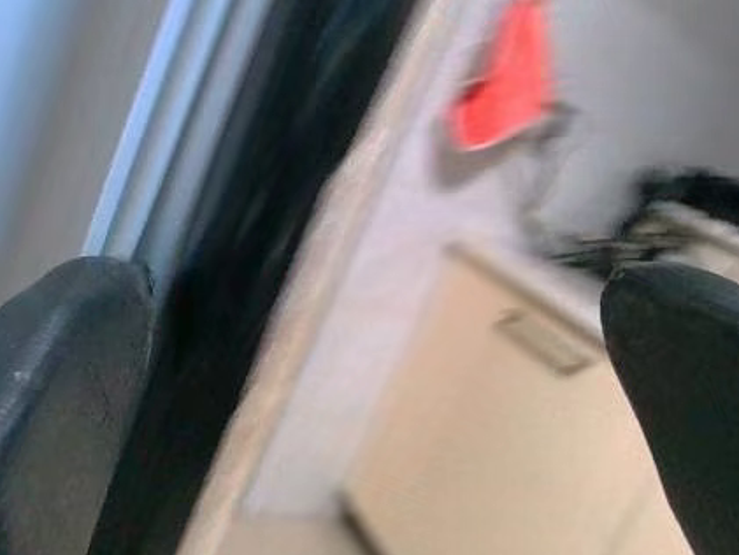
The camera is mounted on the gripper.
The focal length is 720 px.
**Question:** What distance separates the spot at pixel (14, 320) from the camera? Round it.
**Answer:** roughly 3 inches

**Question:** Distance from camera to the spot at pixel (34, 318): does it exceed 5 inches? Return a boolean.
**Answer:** false

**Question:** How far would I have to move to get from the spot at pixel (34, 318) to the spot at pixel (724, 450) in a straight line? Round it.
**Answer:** roughly 3 inches

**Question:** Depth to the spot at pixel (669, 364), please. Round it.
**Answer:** roughly 3 inches

